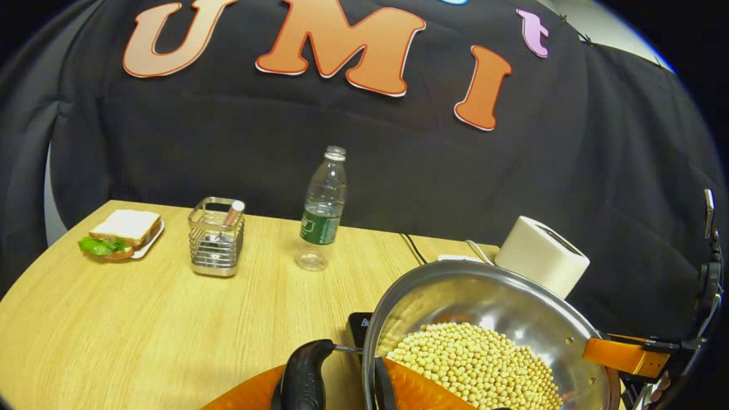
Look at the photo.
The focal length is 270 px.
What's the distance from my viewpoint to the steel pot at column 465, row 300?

9.8 in

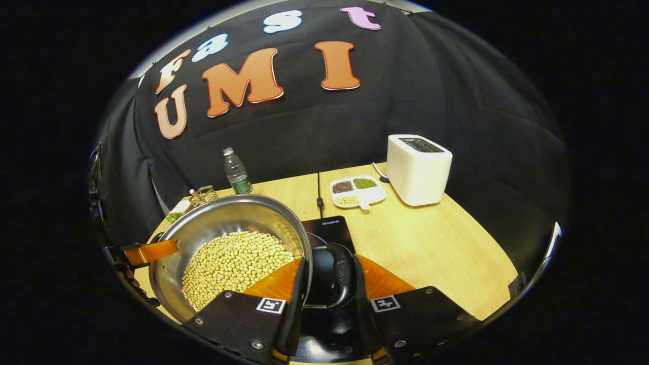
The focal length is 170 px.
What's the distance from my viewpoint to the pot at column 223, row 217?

9.4 in

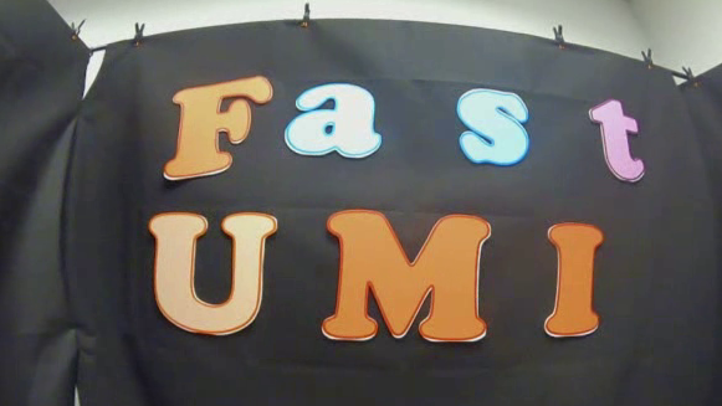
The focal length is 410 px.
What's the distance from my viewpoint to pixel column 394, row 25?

40.0 in

